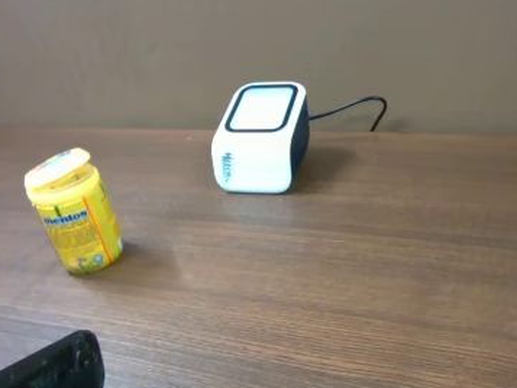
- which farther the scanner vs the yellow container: scanner
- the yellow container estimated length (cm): 10.5
